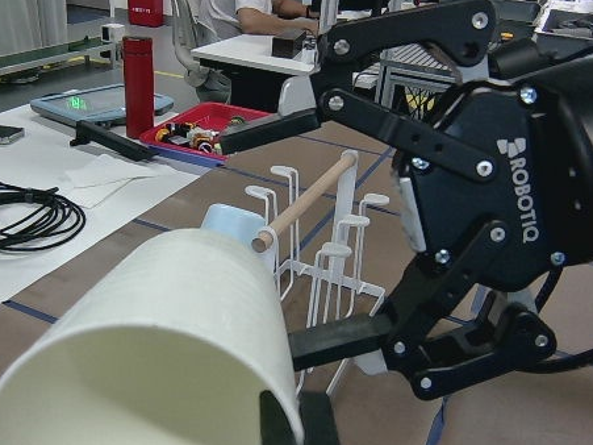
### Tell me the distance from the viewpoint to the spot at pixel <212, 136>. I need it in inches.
52.1in

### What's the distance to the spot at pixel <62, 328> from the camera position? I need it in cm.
13.6cm

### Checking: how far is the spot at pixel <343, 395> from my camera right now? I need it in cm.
60.8cm

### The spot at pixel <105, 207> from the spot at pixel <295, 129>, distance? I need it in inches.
36.2in

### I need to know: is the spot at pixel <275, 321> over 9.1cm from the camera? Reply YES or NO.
YES

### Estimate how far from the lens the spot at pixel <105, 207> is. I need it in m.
1.066m

